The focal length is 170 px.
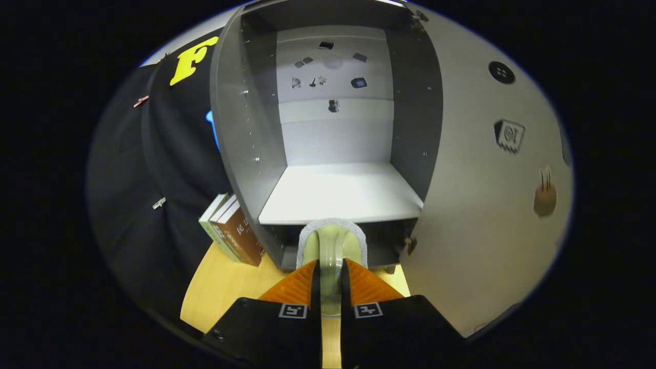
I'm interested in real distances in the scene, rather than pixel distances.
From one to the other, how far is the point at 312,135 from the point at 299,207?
27.2 centimetres

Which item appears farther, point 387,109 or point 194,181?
point 194,181

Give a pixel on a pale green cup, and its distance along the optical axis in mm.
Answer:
(330, 246), 162 mm

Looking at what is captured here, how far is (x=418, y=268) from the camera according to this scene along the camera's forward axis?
0.298 meters

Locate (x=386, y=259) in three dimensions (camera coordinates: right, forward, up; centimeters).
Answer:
(15.5, 42.5, -22.2)

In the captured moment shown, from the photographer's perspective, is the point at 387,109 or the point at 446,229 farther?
the point at 387,109

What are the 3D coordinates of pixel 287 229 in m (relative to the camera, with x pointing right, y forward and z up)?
(-0.133, 0.487, -0.133)

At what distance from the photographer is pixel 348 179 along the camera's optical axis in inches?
17.45

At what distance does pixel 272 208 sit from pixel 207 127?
606mm

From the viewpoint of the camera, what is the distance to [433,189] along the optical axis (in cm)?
26.0

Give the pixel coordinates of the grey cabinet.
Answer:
(246, 128)

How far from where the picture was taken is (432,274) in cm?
24.0

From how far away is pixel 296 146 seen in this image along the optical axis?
0.507 meters

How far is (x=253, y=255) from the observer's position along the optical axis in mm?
486

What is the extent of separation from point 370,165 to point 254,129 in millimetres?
355

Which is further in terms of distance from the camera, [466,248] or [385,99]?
[385,99]

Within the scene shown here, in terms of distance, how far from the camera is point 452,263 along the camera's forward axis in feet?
0.624

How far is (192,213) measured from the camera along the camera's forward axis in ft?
2.250

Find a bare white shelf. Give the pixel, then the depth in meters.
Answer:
(341, 192), 0.388 meters

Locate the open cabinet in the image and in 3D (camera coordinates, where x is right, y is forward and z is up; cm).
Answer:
(246,154), at (-15.9, 27.9, 8.0)

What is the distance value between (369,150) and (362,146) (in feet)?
0.089

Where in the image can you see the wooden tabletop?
(225,287)
